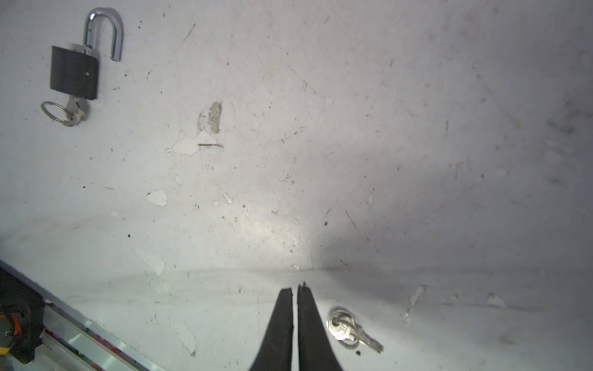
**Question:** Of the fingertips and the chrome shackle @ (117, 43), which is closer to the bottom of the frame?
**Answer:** The fingertips are closer to the bottom edge than the chrome shackle @ (117, 43).

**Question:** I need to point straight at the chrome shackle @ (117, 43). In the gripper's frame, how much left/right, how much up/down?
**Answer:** Move 0.118 m to the left and 0.101 m up.

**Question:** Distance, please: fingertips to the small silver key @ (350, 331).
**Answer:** Something like 0.051 m.

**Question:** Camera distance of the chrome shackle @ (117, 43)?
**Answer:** Approximately 0.142 m.

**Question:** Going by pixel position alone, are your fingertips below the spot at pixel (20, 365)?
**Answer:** No.

